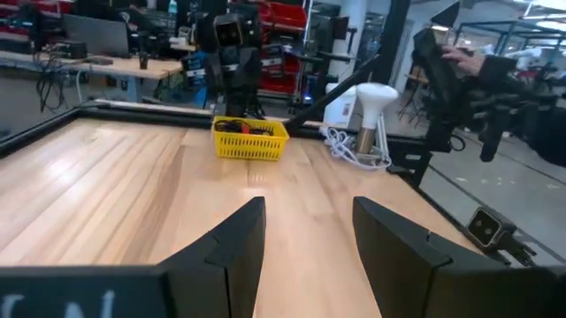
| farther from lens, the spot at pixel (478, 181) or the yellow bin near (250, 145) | the spot at pixel (478, 181) |
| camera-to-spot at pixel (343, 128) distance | 85.1 centimeters |
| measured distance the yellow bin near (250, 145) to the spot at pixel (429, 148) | 56.5 centimeters |
